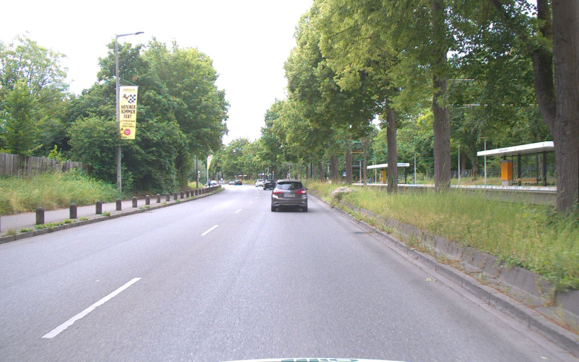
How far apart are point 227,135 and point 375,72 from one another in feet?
131

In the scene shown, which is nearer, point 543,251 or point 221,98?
point 543,251

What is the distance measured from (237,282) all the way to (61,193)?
20.4 m

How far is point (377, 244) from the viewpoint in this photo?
1194 cm

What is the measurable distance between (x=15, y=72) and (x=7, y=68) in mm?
876

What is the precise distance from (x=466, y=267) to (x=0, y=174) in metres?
22.8

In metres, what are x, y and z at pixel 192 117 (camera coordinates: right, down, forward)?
(-10.93, -6.22, 52.36)

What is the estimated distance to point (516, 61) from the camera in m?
10.6

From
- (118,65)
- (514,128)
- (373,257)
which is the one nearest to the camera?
(373,257)

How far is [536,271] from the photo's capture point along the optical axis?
6.02 m

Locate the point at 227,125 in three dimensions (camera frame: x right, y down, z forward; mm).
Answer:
(-8198, -6198, 59723)

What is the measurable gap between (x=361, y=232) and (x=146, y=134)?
89.5ft

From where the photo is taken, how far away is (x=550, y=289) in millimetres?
5715

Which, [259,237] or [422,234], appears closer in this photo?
[422,234]

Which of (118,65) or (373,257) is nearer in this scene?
(373,257)

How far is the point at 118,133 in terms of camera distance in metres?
33.9

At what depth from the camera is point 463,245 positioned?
8.53 meters

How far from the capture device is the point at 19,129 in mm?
24944

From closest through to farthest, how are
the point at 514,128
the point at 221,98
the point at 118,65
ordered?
the point at 514,128, the point at 118,65, the point at 221,98

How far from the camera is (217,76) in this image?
6066 centimetres

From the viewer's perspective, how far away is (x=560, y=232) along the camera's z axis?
703 centimetres

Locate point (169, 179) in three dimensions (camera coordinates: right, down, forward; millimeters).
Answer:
(-11931, 137, 46649)

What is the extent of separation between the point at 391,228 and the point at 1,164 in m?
19.6
